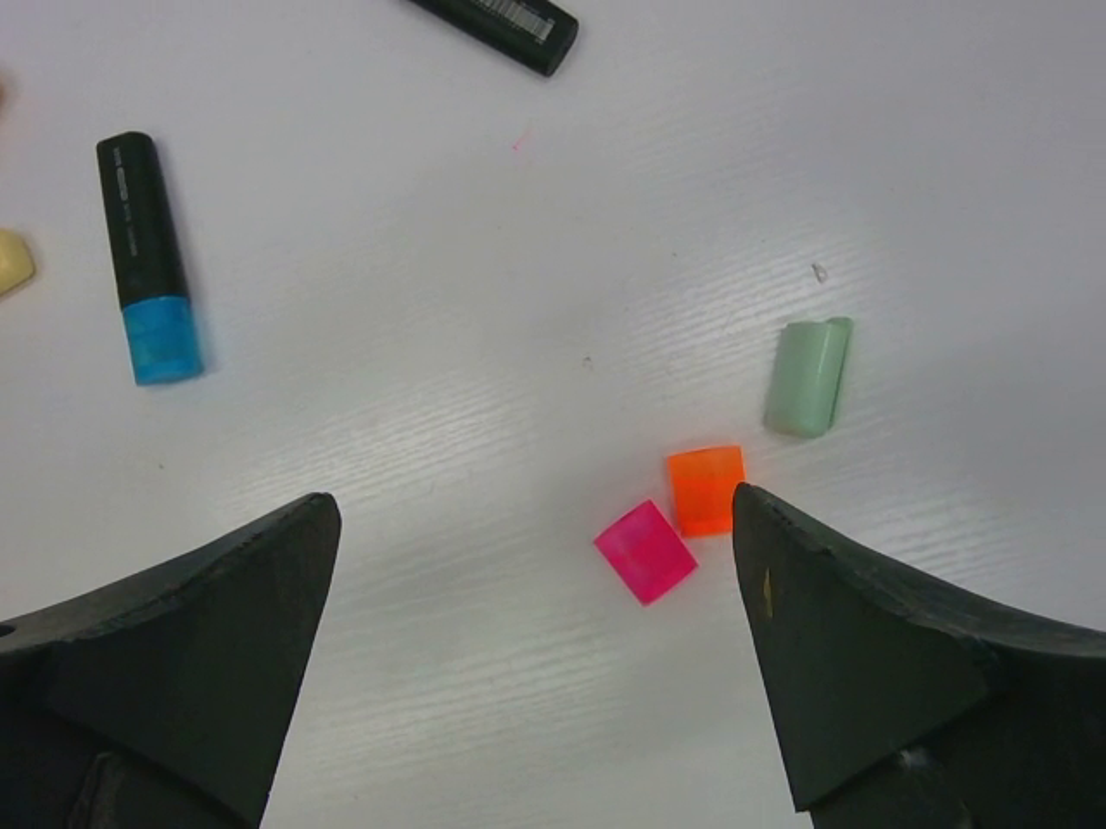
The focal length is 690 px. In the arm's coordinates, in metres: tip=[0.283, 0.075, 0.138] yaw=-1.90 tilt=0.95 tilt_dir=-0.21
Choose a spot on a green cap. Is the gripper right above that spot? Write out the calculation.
Green cap: at (813, 353)
Spot straight below the gripper: (592, 489)
Error right in the image: about 0.079 m
Error up in the image: about 0.047 m
Image right, in the arm's axes = (cos(yaw), sin(yaw)) = (cos(-1.90), sin(-1.90)) = (-0.323, -0.946)
Image up, in the arm's axes = (-sin(yaw), cos(yaw)) = (0.946, -0.323)
Move = error right * image right + error up * image up = 0.079 * (-0.323, -0.946) + 0.047 * (0.946, -0.323) = (0.019, -0.090) m
Goal = tip + move = (0.283, 0.075) + (0.019, -0.090) = (0.302, -0.015) m
Distance to move = sqrt(0.019^2 + (-0.090)^2) = 0.092 m
Lined up (within 0.02 m)? 0.092 >= 0.02, so no
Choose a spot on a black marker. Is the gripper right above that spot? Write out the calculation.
Black marker: at (531, 33)
Spot straight below the gripper: (592, 489)
Error right in the image: about -0.017 m
Error up in the image: about 0.172 m
Image right, in the arm's axes = (cos(yaw), sin(yaw)) = (cos(-1.90), sin(-1.90)) = (-0.323, -0.946)
Image up, in the arm's axes = (-sin(yaw), cos(yaw)) = (0.946, -0.323)
Move = error right * image right + error up * image up = -0.017 * (-0.323, -0.946) + 0.172 * (0.946, -0.323) = (0.168, -0.039) m
Goal = tip + move = (0.283, 0.075) + (0.168, -0.039) = (0.451, 0.036) m
Distance to move = sqrt(0.168^2 + (-0.039)^2) = 0.172 m
Lined up (within 0.02 m)? 0.172 >= 0.02, so no
